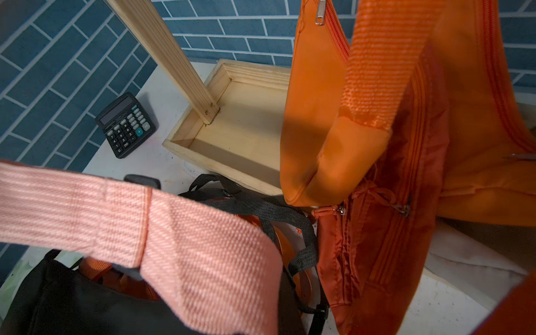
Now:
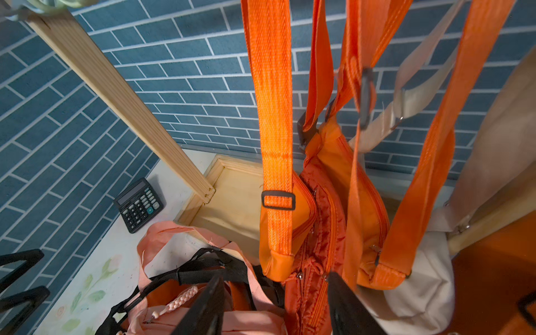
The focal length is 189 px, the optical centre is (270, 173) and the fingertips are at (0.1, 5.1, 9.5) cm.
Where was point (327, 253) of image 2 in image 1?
[403, 173]
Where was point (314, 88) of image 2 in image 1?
out of view
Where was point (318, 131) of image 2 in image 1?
out of view
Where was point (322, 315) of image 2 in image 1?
[399, 264]
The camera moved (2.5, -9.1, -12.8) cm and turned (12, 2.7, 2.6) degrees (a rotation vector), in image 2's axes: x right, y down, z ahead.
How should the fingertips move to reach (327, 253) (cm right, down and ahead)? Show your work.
In image 1: (403, 173)
Lens distortion: small
With the camera's turn undone = (403, 173) rotated by (-12, -2.7, -2.6) degrees = (393, 207)
Parallax in x = 393 - 327 = 66 px
Pixels from centre = 393 - 270 = 123 px
Depth = (focal length * move right - pixels from centre * move ahead) / parallax = (189 * 2.5 - 123 * (-12.8)) / 66 = (472.5 - (-1574.4)) / 66 = 2046.9 / 66 = 31.0 cm
Right of the camera: about 9.4 cm
Down from the camera: about 12.2 cm
Offset = (right, down, depth) - fingertips = (9.4, 12.2, 31.0) - (0.1, 5.1, 9.5) = (9.3, 7.1, 21.5) cm
If I closed now, would that point be between the fingertips? no
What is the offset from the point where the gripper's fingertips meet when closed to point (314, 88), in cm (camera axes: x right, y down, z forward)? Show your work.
In image 1: out of view, so can't triangulate
Depth by eye: about 18.6 cm
Right of the camera: about 4.3 cm
Down from the camera: about -7.8 cm
Offset = (right, down, depth) - fingertips = (4.3, -7.8, 18.6) - (0.1, 5.1, 9.5) = (4.2, -12.9, 9.1) cm
If I closed now, would that point be between the fingertips? no
